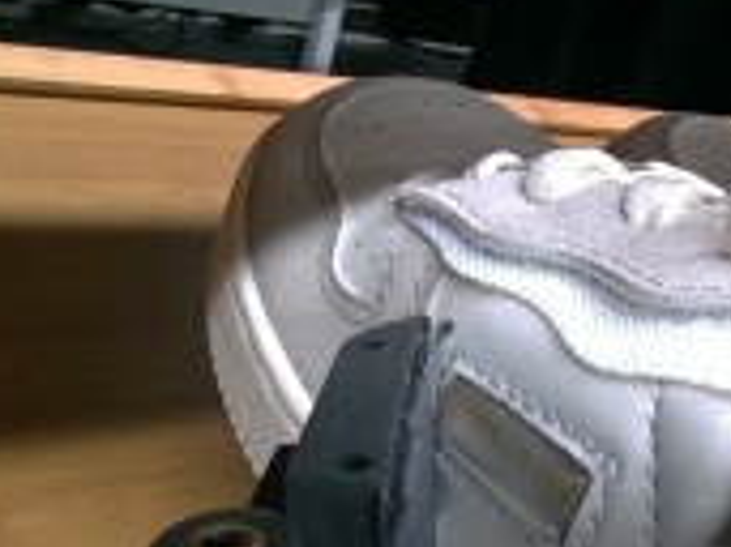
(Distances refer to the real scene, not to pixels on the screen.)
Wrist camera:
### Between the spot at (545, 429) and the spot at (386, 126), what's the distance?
84mm

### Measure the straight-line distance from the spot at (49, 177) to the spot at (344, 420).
187mm

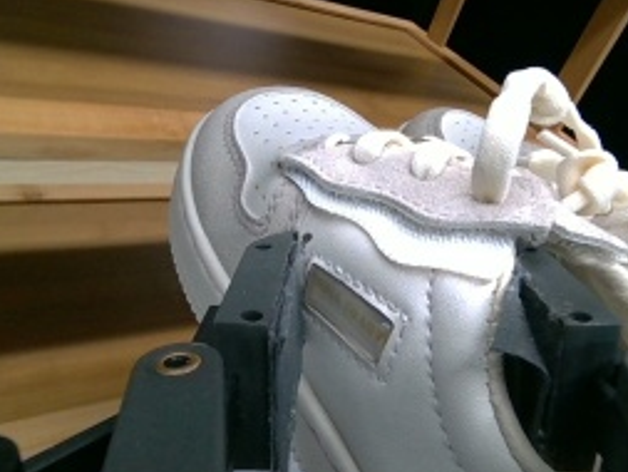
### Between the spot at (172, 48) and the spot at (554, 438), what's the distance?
253mm

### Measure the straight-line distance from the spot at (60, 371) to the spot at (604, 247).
306mm

